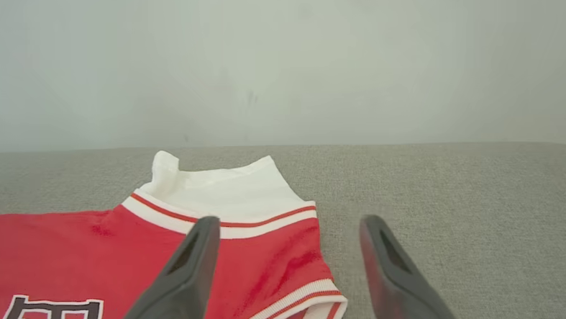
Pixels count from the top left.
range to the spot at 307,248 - 23 cm
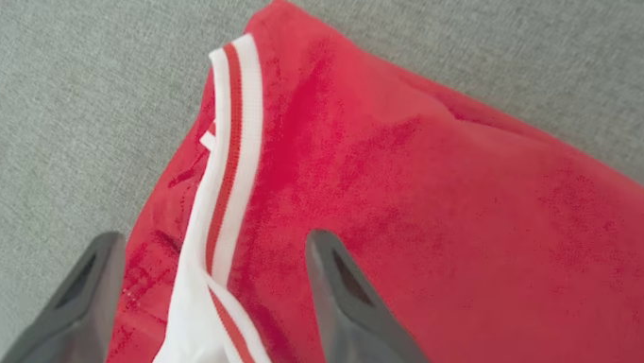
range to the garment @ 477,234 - 13 cm
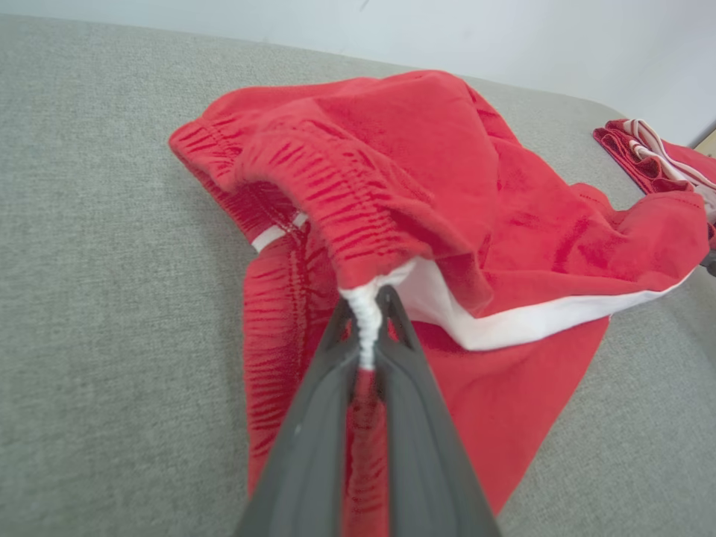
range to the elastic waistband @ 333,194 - 9 cm
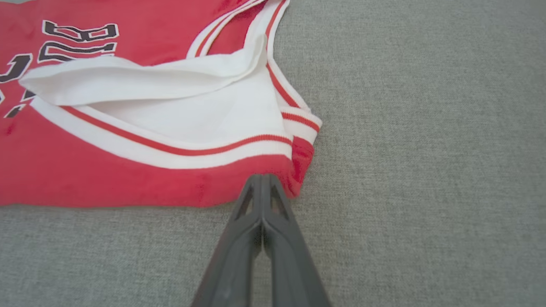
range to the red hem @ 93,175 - 13 cm
